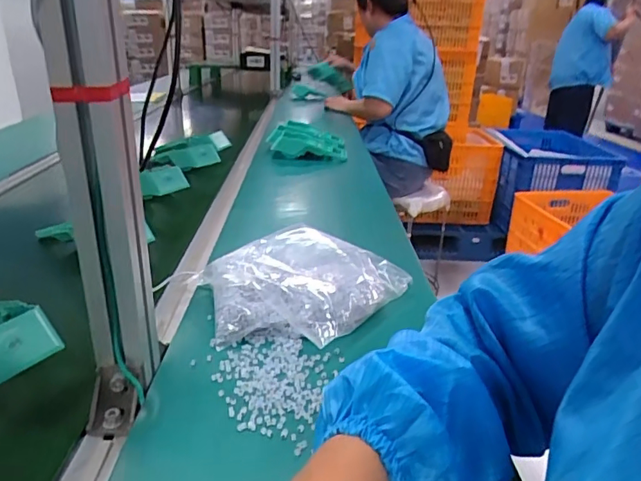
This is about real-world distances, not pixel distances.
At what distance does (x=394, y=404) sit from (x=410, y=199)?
69.83 inches

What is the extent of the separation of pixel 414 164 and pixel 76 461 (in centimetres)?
169.1

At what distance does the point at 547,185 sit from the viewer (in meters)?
2.206

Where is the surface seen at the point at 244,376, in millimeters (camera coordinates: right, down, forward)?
(-71, 126, 469)

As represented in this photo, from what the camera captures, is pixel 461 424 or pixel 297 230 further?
pixel 297 230

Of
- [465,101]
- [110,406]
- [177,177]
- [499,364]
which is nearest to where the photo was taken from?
[499,364]

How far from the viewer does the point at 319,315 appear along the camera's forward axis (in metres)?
0.540

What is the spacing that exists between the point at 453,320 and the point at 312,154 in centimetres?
92.7

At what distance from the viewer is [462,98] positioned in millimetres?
2686

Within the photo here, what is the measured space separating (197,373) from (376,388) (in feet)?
0.793

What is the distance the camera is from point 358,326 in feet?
1.775

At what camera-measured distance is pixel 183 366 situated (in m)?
0.478

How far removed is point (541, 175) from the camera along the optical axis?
87.24 inches

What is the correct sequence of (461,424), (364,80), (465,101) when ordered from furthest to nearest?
(465,101) > (364,80) > (461,424)

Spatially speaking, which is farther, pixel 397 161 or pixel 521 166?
pixel 521 166

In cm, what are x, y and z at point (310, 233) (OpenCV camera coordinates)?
(-1.2, -0.9, 63.5)

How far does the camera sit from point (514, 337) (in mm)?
325

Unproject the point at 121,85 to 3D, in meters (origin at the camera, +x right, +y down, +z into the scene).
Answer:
(-0.138, -0.108, 0.350)

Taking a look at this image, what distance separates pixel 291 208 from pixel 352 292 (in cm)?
114.4

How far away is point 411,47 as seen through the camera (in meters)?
1.711

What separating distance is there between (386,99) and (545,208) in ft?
2.980

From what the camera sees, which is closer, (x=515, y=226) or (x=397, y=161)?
(x=397, y=161)

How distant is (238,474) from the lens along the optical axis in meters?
0.372
